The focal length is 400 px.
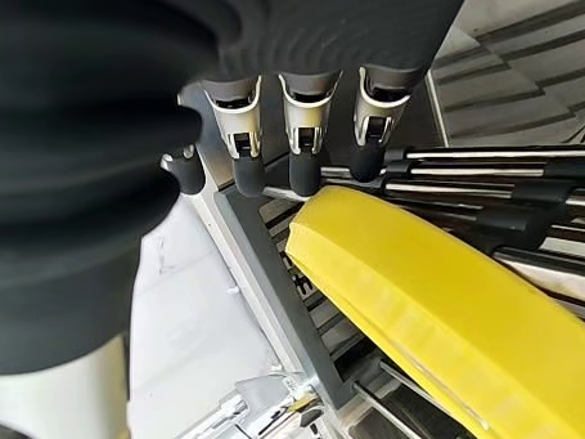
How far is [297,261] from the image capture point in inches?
5.63

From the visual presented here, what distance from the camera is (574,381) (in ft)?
0.289

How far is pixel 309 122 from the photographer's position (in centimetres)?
14.5

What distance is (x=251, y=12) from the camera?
6.6 cm

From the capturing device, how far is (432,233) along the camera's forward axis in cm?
11.2

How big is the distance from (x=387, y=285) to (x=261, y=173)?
91 mm

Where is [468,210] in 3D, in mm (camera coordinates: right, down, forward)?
(58, -3, 135)

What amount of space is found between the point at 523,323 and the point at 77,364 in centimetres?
9.2

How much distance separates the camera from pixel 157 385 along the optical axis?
47.2cm

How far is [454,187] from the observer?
147mm

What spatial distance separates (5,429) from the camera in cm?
6.0

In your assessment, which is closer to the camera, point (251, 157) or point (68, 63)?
point (68, 63)

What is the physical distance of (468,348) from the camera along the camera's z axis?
9.4 centimetres

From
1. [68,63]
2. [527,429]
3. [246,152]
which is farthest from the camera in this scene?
[246,152]

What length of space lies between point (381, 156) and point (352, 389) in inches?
11.11

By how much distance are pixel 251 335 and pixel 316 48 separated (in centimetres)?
46.3

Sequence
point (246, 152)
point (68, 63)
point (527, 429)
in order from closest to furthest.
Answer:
point (68, 63) < point (527, 429) < point (246, 152)

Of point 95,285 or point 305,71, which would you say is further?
point 305,71

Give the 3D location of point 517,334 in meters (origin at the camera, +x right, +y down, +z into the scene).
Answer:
(0.051, 0.026, 0.093)

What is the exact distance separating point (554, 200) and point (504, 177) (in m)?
0.026

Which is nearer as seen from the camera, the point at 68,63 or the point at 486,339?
the point at 68,63

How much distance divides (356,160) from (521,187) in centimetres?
6.4

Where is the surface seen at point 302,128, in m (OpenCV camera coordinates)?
(0.004, -0.033, 0.149)
